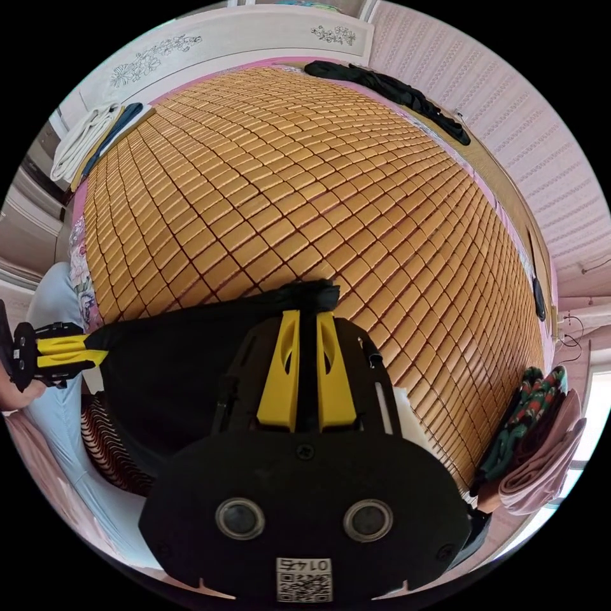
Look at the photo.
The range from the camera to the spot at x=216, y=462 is 1.5 inches.
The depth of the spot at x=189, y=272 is 6.2 inches.
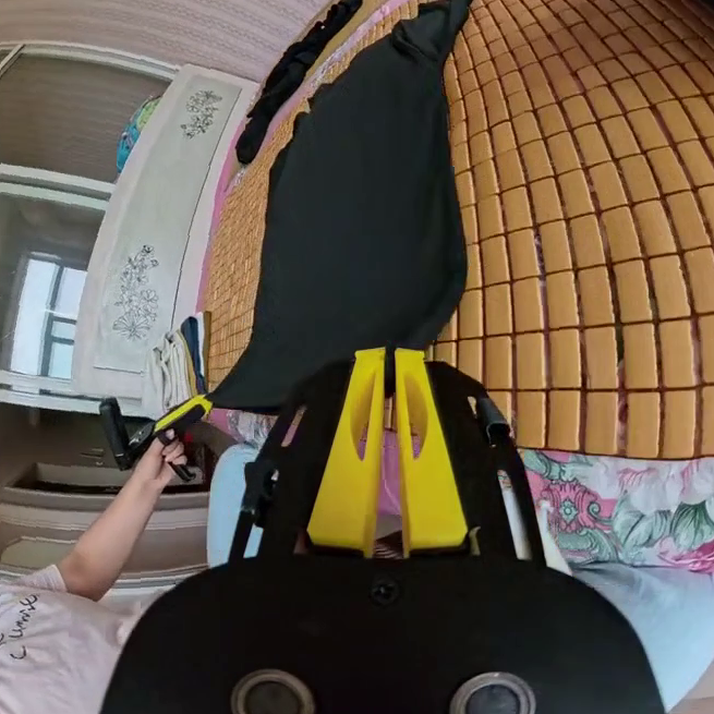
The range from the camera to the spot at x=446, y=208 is 9.2 inches.
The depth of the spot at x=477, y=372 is 8.0 inches.
